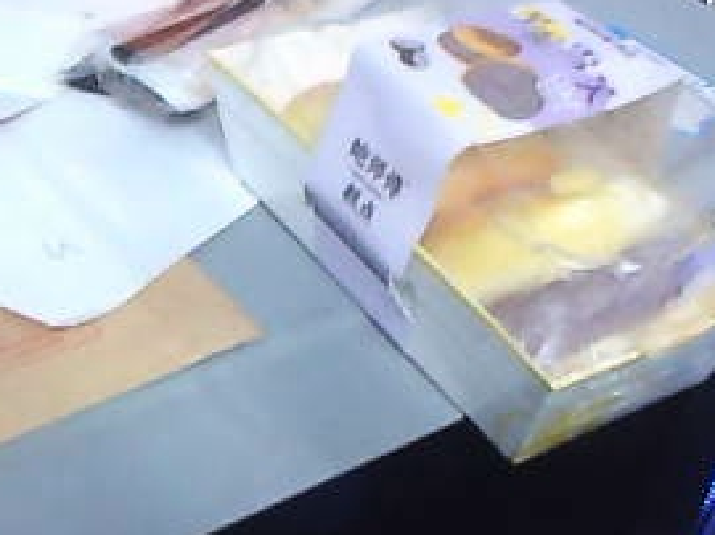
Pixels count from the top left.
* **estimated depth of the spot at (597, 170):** 0.264 m.
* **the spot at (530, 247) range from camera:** 0.253 m.
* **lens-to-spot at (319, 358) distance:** 0.277 m.
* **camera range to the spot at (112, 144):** 0.330 m.
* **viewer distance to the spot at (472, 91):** 0.257 m.
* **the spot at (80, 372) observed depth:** 0.260 m.
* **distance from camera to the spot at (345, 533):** 0.264 m.
